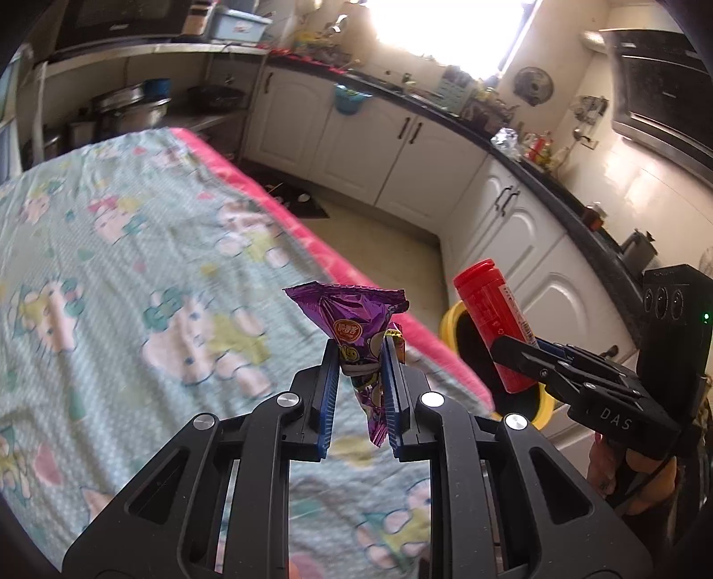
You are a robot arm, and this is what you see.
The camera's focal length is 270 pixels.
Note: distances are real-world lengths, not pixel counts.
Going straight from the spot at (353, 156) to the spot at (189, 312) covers 52.5 in.
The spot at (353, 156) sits 52.8 in from the camera.
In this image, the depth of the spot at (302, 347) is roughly 9.4 in.
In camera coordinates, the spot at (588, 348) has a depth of 15.8 in.
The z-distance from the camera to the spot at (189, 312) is 8.3 in.
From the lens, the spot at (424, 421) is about 2.8 in away.
